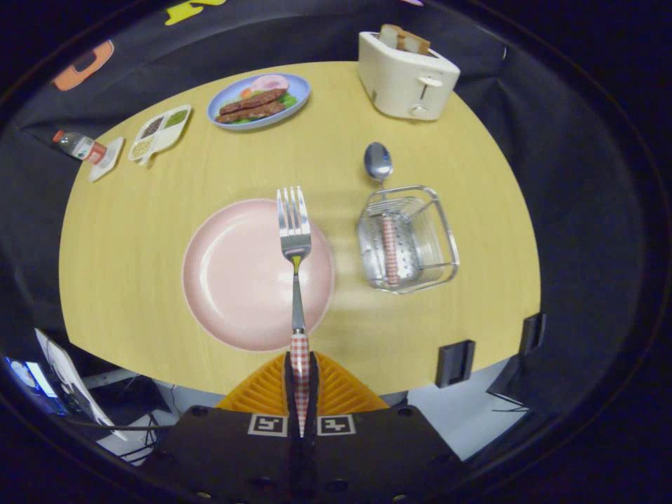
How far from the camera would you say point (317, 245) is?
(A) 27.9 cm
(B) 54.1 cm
A
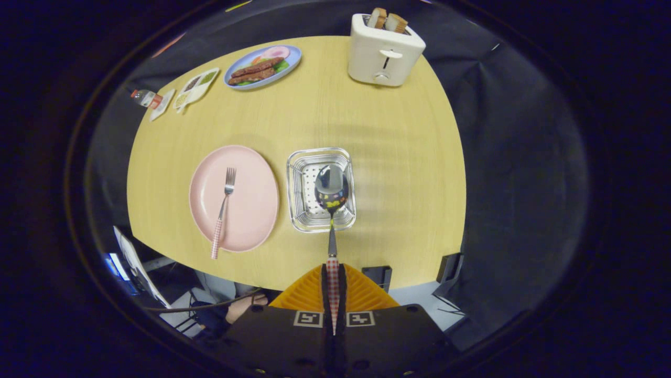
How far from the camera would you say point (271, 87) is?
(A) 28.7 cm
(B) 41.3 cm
A
